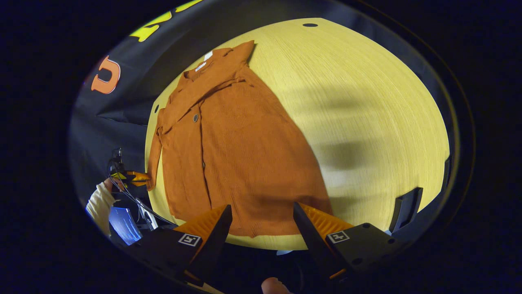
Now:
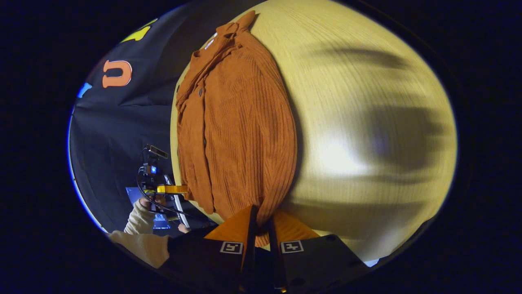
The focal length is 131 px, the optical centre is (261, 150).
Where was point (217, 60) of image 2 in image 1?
[214, 89]
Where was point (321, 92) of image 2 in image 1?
[312, 130]
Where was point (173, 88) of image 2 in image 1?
[150, 108]
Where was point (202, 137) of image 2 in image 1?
[201, 160]
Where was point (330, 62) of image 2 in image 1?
[318, 109]
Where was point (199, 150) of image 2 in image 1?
[196, 171]
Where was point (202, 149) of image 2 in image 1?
[201, 171]
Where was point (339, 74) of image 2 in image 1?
[323, 117]
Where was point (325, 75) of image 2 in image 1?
[314, 118]
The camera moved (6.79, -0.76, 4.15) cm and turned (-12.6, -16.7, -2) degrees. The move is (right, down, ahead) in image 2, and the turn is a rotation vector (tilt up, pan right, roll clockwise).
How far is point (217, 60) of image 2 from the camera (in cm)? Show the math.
In image 1: (214, 89)
Lens distortion: too large to triangulate
Depth ≈ 20.1 cm
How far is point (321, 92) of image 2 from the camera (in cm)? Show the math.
In image 1: (312, 130)
Lens distortion: too large to triangulate
Depth ≈ 9.4 cm
